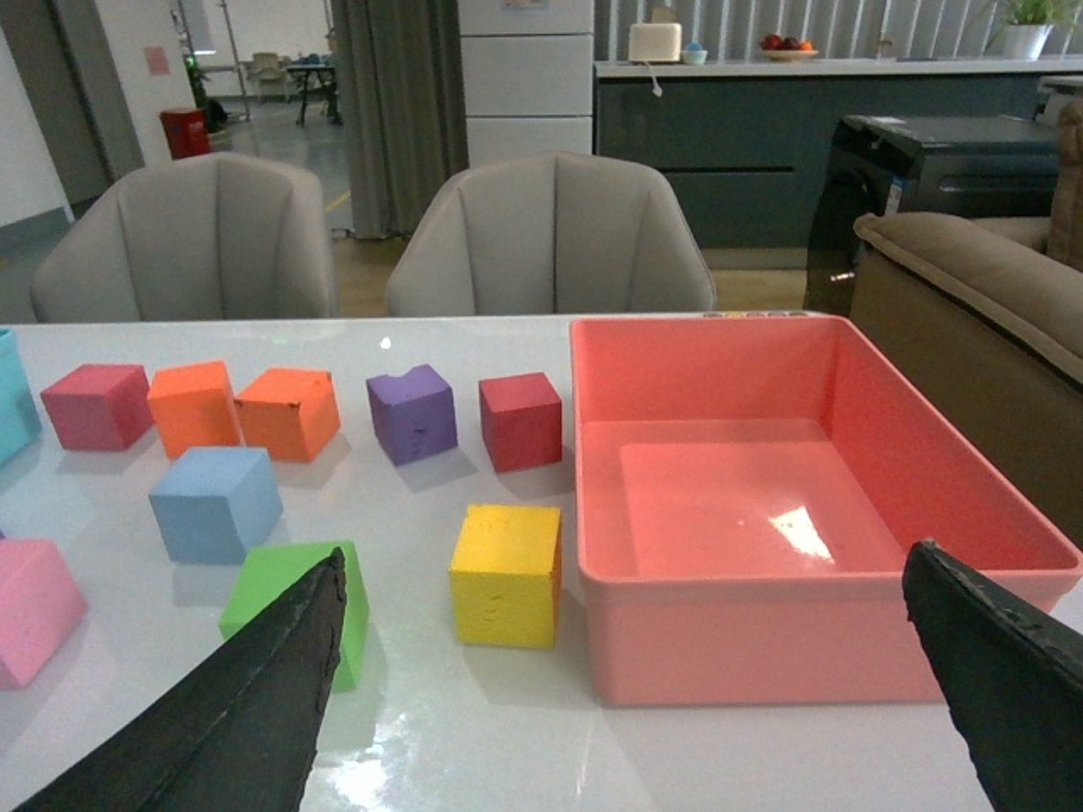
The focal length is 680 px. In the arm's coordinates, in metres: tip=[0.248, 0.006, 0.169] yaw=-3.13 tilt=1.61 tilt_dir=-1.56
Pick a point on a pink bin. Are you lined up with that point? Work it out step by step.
Pink bin: at (813, 650)
Going straight down, the gripper lands: below the image
Error right in the image ≈ 0.125 m
Error up in the image ≈ 0.171 m
Image right, in the arm's axes = (cos(yaw), sin(yaw)) = (cos(-3.13), sin(-3.13)) = (-1.000, -0.012)
Image up, in the arm's axes = (-sin(yaw), cos(yaw)) = (0.012, -1.000)
Move = error right × image right + error up × image up = 0.125 × (-1.000, -0.012) + 0.171 × (0.012, -1.000) = (-0.123, -0.173) m
Target = tip + move = (0.248, 0.006) + (-0.123, -0.173) = (0.125, -0.167) m
Distance to move = √((-0.123)² + (-0.173)²) = 0.212 m
Lined up (within 0.02 m)? 0.212 ≥ 0.02, so no
